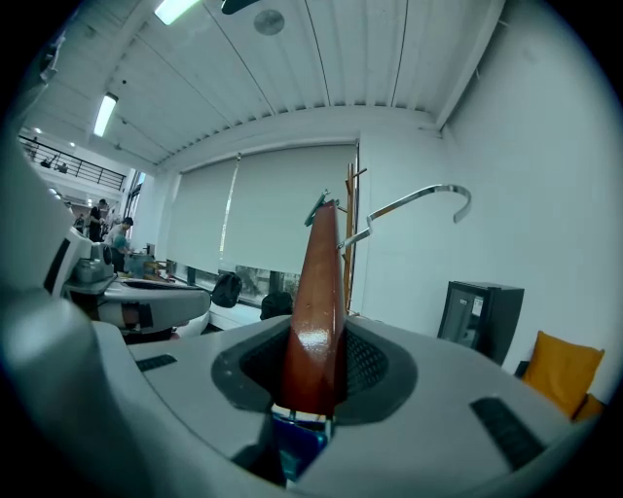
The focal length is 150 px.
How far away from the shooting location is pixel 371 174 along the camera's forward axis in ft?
4.25

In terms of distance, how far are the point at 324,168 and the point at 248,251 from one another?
1376 mm

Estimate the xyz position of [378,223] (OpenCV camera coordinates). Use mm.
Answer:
(572, -196, 1249)

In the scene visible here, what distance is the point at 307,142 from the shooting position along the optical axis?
65.03 inches

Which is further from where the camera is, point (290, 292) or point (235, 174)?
point (235, 174)

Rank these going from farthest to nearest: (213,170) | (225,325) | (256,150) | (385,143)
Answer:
(213,170) → (256,150) → (225,325) → (385,143)

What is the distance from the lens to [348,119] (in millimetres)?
1347

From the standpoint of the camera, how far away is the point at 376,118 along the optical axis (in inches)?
49.78

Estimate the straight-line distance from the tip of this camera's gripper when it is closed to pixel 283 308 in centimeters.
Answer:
145.3

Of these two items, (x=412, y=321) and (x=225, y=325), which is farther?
(x=225, y=325)

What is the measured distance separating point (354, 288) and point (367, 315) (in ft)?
0.91

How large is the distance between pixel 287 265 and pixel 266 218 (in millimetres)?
633

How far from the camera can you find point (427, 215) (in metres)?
1.15

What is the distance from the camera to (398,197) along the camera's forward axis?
4.018 ft

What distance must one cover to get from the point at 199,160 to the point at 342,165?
7.925ft

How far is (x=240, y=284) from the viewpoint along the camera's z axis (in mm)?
1847

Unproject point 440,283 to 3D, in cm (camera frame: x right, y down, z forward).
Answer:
(115.0, 35.1, 108.0)

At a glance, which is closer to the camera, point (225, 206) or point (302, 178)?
point (302, 178)

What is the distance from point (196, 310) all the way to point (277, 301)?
4.710ft

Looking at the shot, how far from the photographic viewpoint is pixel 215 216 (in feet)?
6.39

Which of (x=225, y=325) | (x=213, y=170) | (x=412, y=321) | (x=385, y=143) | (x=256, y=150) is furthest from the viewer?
(x=213, y=170)

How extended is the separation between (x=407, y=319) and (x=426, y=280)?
0.39 meters

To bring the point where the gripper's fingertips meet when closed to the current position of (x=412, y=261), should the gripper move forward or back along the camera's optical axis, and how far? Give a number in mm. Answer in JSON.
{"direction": "forward", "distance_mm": 1052}

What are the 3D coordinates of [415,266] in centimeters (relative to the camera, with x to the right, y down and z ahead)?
(89.1, 19.3, 114.8)

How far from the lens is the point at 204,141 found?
6.059ft

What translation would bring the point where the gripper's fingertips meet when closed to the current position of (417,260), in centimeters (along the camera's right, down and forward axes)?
(91.7, 8.1, 104.2)

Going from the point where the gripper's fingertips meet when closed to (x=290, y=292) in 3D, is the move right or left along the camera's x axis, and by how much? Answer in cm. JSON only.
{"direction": "left", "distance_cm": 27.6}
